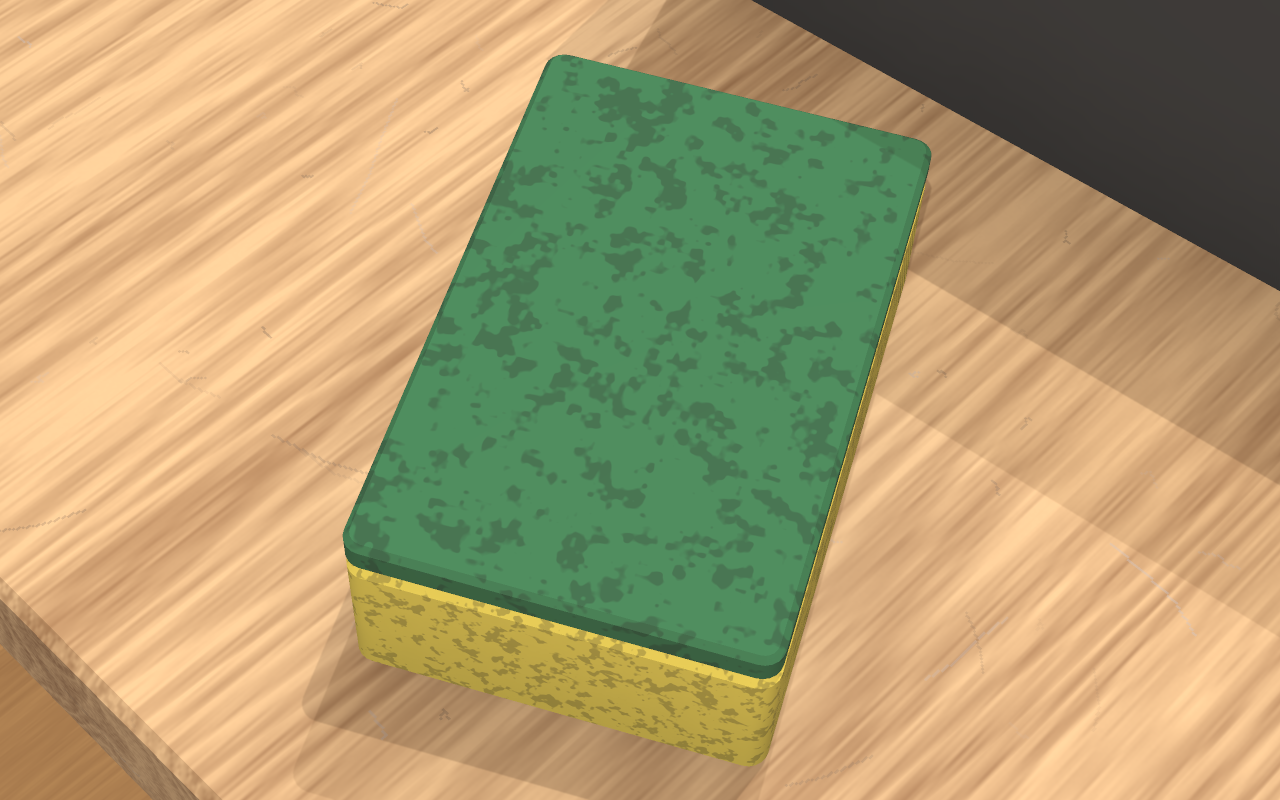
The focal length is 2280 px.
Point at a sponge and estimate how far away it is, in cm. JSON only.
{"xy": [639, 409], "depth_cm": 33.6}
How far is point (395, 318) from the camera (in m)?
0.387
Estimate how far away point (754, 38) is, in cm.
42.7
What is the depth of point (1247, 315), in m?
0.394
